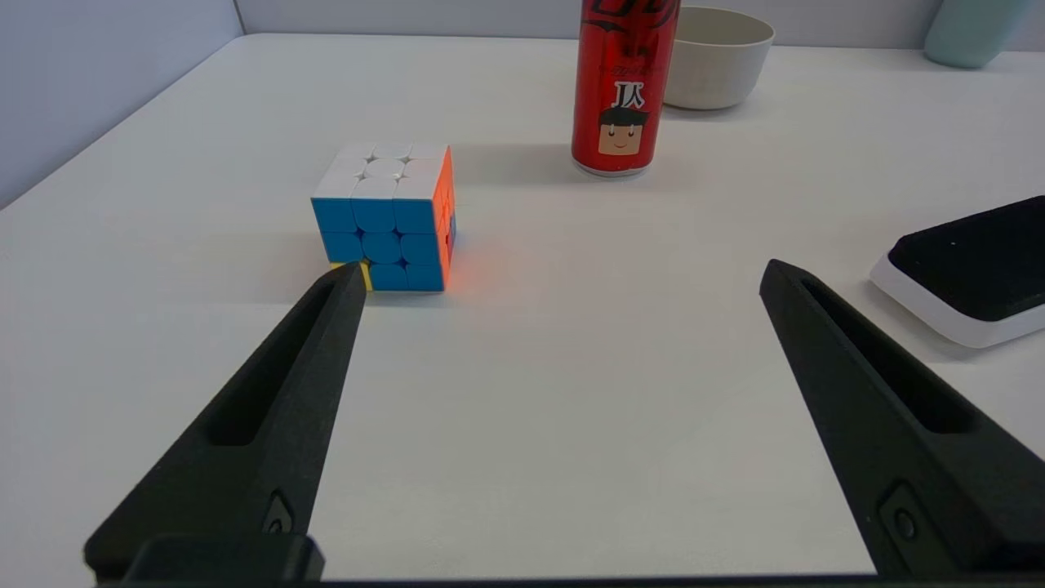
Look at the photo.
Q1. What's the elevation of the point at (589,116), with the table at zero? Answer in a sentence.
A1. The point at (589,116) is 1.6 inches above the table.

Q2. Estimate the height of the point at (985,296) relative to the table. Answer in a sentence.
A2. The point at (985,296) is 1.1 inches above the table.

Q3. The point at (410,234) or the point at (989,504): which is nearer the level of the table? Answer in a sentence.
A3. Of the point at (410,234) and the point at (989,504), the point at (410,234) is lower.

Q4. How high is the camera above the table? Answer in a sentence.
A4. The lens's height over the table is 7.0 inches.

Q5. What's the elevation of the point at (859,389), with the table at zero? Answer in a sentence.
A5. Measured up from the table, the point at (859,389) is at 4.4 inches.

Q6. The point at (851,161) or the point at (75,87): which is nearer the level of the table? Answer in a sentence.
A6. Of the point at (851,161) and the point at (75,87), the point at (851,161) is lower.

